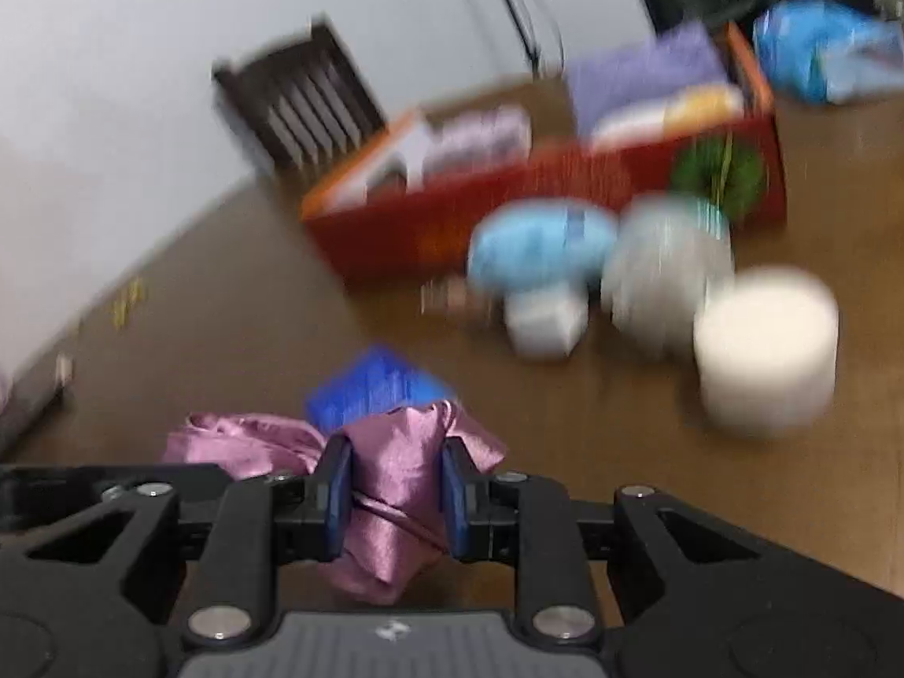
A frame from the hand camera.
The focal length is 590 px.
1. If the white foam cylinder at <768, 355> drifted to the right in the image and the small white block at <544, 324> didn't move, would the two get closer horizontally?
no
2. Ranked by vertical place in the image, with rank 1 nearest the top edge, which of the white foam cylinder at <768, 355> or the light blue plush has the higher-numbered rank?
the white foam cylinder
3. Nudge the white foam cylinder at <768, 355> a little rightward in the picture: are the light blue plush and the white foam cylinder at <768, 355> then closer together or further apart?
further apart
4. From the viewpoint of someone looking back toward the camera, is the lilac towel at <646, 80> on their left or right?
left
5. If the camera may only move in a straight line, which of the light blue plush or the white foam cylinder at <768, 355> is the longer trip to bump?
the light blue plush
